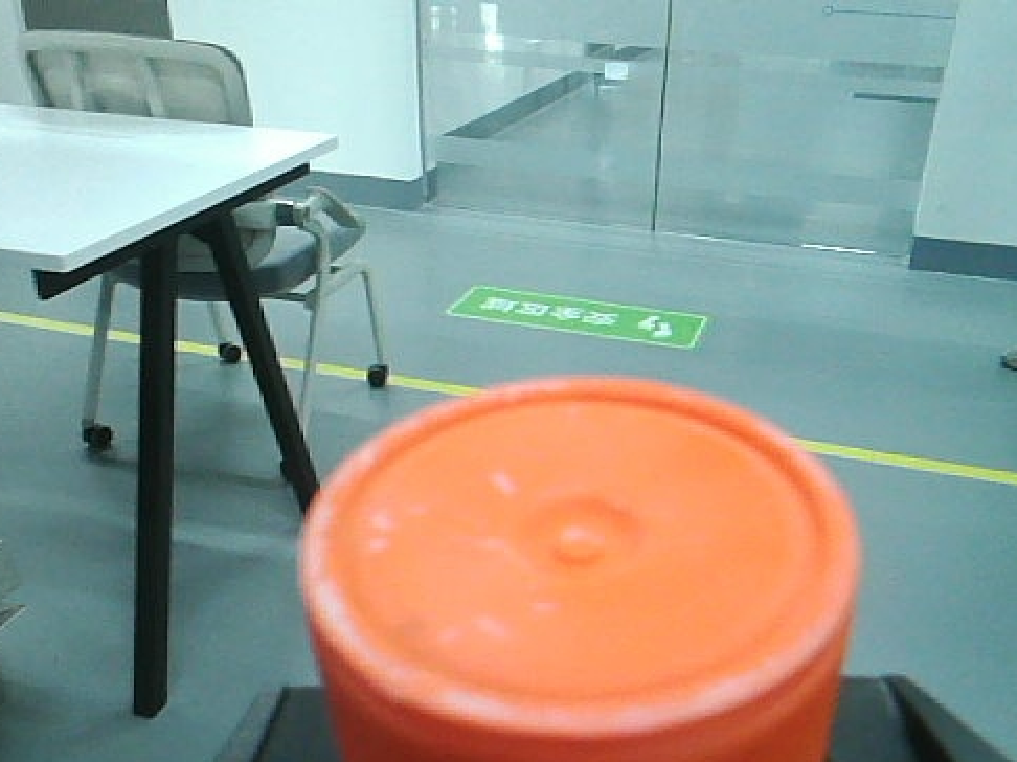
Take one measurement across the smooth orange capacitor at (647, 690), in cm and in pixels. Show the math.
Actual span ≈ 3.8 cm
Edge pixels: (327, 690), (838, 690)
Span in pixels = 838 - 327 = 511 px
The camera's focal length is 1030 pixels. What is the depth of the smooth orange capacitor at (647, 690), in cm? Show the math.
Depth = focal length * actual span / span in pixels = 1030 * 3.8 / 511 = 7.7 cm
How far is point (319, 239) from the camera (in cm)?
202.9
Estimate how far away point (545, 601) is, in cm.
7.6
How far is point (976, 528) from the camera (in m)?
2.069
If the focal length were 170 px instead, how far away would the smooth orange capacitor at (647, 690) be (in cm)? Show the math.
Depth = focal length * actual span / span in pixels = 170 * 3.8 / 511 = 1.3 cm
